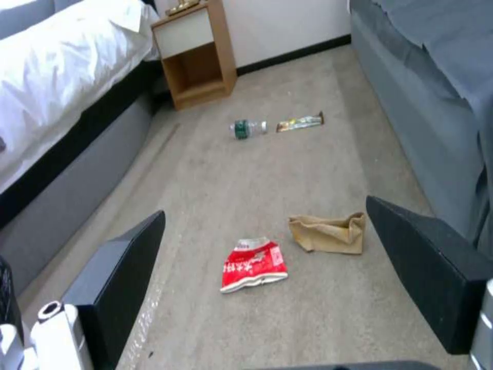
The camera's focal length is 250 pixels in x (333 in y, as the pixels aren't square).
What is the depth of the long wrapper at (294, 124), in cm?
106.6
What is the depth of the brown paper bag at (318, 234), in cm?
59.5
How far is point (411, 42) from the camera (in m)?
0.565
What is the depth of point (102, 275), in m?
0.079
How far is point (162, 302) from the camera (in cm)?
66.1
